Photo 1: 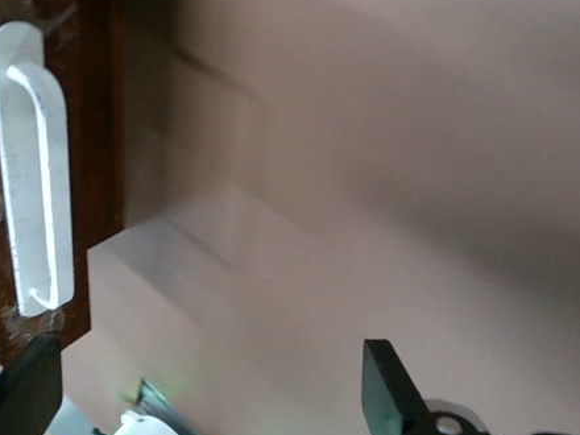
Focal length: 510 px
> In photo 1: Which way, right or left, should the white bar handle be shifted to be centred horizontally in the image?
right
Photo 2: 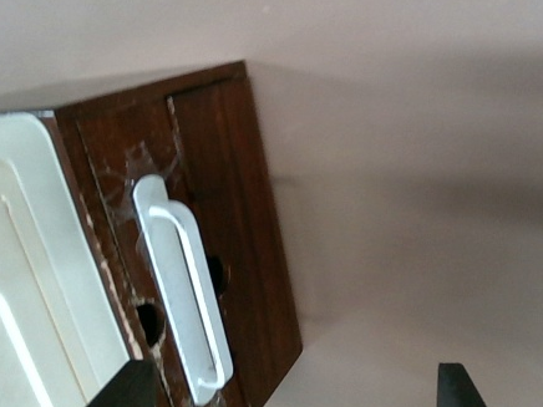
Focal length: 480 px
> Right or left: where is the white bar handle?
left
